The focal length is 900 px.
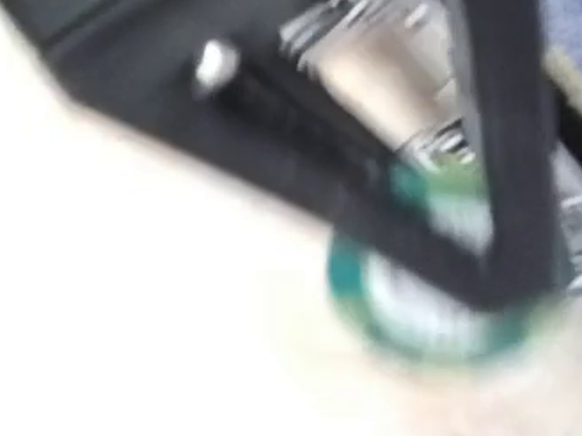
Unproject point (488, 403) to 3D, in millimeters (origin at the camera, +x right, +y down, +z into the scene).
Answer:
(58, 54, 257)

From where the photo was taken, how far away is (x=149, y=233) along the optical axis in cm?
24.8

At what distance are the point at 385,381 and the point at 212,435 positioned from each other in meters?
0.051

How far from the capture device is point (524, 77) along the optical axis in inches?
4.36

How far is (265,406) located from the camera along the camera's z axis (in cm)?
24.8

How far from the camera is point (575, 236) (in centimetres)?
23.8

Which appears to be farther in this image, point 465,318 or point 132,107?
point 465,318

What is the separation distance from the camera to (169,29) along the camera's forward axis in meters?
0.104

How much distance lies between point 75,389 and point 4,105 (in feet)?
0.268

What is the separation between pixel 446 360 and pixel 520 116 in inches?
2.05

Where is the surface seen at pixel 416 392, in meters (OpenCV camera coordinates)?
(0.036, 0.050, 0.255)

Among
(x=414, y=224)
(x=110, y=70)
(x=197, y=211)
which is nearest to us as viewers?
(x=110, y=70)

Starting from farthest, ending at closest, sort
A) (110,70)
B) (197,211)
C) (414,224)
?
1. (197,211)
2. (414,224)
3. (110,70)

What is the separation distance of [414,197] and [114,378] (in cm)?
13.3

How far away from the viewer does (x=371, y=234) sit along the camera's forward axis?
129 mm

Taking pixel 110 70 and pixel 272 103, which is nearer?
pixel 110 70

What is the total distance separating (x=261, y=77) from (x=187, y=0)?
0.120 ft

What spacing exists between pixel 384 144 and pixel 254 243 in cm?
10.9

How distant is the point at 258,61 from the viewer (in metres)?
0.141

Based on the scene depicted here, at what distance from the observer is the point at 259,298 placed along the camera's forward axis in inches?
9.87

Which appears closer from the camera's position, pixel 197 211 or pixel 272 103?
pixel 272 103

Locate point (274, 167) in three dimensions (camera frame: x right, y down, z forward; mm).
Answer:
(-2, -7, 120)

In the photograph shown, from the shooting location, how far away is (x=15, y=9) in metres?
0.104
